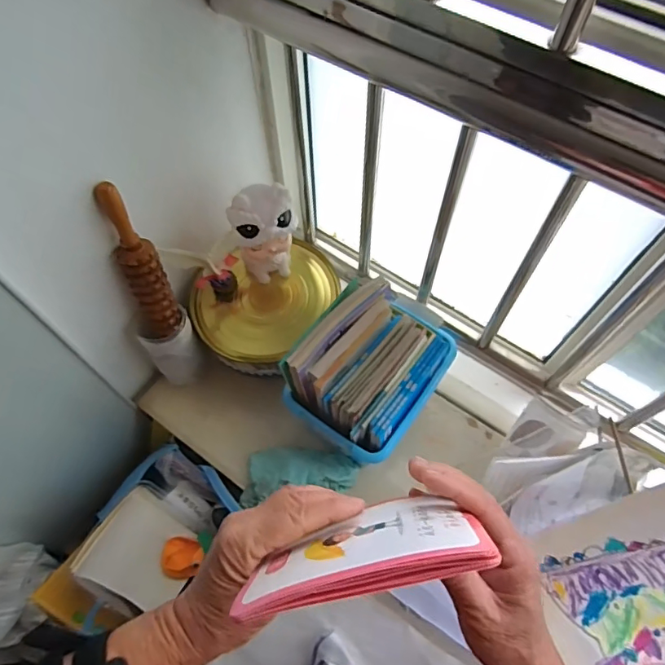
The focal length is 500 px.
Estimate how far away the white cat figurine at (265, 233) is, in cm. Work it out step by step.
Endpoints: (260, 183), (260, 283)
True size ~ 16.2 cm
Size in the image = 283 - 183 = 100 px
Depth = focal length * true size / size in the image = 500 * 16.2 / 100 = 81.0 cm
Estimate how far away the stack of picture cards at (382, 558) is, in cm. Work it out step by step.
Endpoints: (229, 612), (499, 553)
True size ~ 17.0 cm
Size in the image = sqrt((499 - 229)**2 + (612 - 553)**2) = 276 px
Depth = focal length * true size / size in the image = 500 * 17.0 / 276 = 30.8 cm
